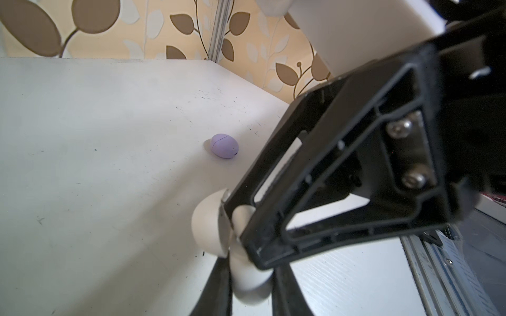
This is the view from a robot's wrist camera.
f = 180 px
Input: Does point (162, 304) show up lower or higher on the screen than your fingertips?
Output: Point (162, 304) is lower in the 2D image.
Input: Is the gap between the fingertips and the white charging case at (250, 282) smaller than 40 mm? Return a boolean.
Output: true
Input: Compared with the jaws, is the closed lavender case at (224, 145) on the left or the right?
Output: Left, no doubt.
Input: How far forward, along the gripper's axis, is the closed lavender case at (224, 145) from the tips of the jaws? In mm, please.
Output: About 208 mm.
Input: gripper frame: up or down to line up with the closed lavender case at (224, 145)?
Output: Shift down.
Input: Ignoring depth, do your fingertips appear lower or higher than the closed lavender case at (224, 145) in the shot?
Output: In the shot, the fingertips appear lower than the closed lavender case at (224, 145).
